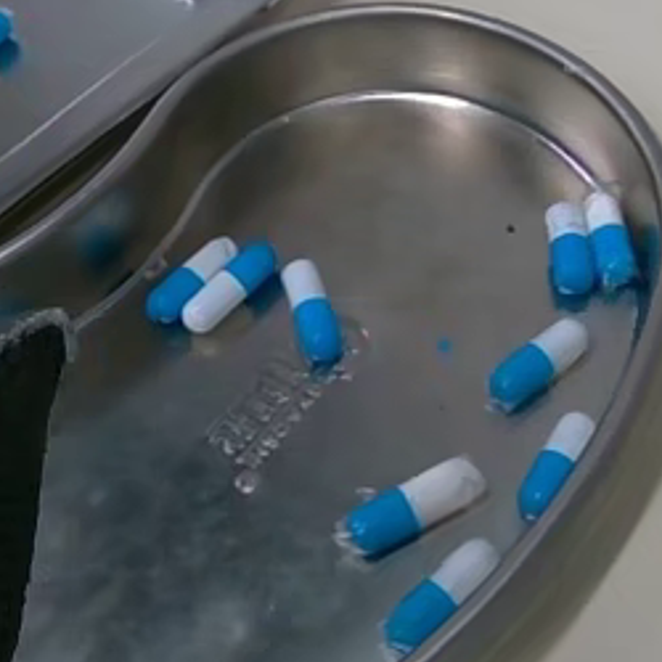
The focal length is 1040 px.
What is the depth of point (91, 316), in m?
0.203
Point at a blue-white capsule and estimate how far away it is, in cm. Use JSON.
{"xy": [162, 305], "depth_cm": 20.0}
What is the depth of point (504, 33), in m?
0.212
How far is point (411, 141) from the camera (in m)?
0.223
